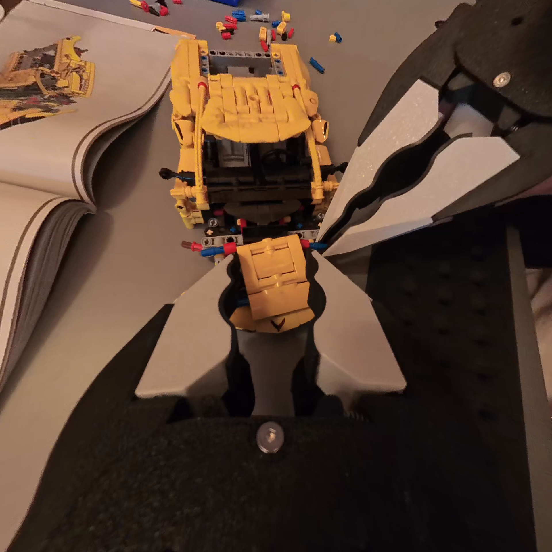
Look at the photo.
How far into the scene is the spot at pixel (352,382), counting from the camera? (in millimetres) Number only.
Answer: 64
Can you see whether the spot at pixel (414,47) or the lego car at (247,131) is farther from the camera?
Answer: spot at pixel (414,47)
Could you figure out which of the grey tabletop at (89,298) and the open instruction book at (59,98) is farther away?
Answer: open instruction book
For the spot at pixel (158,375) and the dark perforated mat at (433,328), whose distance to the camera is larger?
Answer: dark perforated mat at (433,328)
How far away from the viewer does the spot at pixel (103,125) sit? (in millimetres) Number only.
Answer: 178
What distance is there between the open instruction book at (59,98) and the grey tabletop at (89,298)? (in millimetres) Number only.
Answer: 187
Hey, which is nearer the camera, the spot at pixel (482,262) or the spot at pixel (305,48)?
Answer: spot at pixel (482,262)
